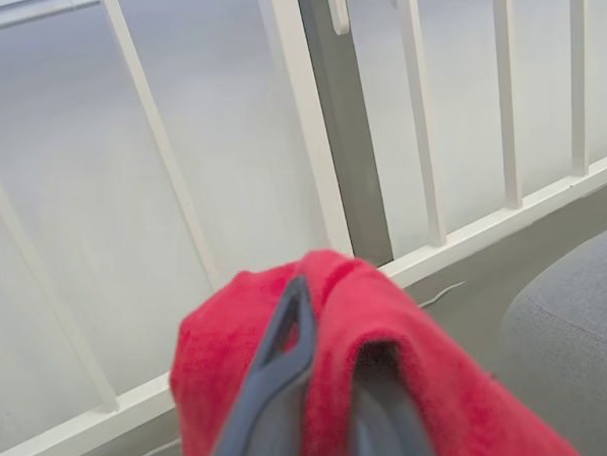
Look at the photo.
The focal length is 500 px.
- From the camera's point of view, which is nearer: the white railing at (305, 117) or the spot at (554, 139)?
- Closer: the white railing at (305, 117)
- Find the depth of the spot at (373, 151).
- About 101.3 centimeters from the camera.
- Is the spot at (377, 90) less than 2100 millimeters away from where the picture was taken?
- yes
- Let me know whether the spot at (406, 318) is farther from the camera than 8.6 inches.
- no
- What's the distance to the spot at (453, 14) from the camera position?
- Close to 105.6 centimeters.
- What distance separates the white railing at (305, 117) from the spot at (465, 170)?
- Around 60.6 centimeters.
